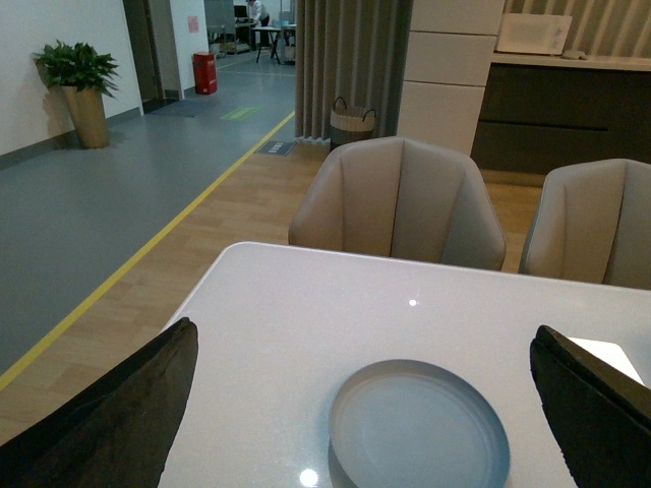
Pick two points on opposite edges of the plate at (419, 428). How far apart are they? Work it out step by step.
Actual size ≈ 19.8 cm
Edges: (330, 423), (500, 423)
Size in pixels = 500 - 330 = 170 px
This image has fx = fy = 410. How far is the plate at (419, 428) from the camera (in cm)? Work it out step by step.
Depth = focal length * actual size / size in pixels = 410 * 19.8 / 170 = 47.8 cm
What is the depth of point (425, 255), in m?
0.949
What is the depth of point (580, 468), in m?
0.082
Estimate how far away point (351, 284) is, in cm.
76.2
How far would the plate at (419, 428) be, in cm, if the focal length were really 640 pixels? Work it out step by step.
Depth = focal length * actual size / size in pixels = 640 * 19.8 / 170 = 74.5 cm
